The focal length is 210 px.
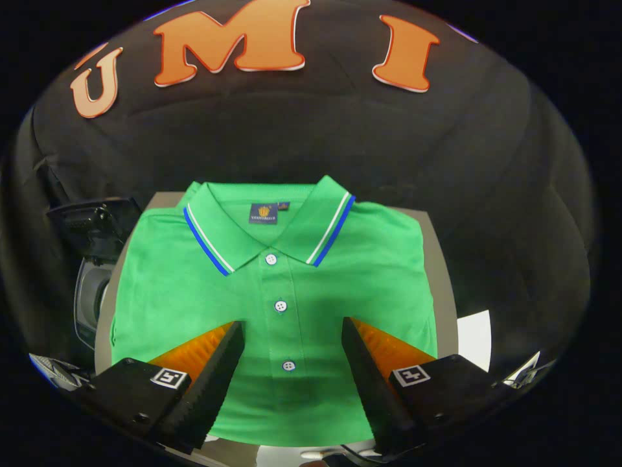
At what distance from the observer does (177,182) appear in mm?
649

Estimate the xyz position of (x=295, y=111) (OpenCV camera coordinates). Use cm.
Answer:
(-3.5, -37.8, 47.3)

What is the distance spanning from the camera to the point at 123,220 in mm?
798

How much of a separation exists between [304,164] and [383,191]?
32.1 cm

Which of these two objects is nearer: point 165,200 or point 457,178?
point 165,200

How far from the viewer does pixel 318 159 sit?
0.619 m

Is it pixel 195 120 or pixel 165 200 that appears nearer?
pixel 165 200

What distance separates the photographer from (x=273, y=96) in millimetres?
424

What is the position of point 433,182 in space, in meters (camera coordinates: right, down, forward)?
(0.488, -0.229, 0.696)

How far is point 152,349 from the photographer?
11.2 centimetres

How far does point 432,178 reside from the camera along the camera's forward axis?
0.676 m

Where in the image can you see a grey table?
[444,273]

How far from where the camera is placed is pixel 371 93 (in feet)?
1.384

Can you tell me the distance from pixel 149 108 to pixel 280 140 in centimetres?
45.5

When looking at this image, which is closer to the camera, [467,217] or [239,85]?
[239,85]

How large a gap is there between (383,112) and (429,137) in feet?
0.647

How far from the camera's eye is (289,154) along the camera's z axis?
0.598 meters

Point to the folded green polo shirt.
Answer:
[275,292]

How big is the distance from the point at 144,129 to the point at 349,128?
0.658 m
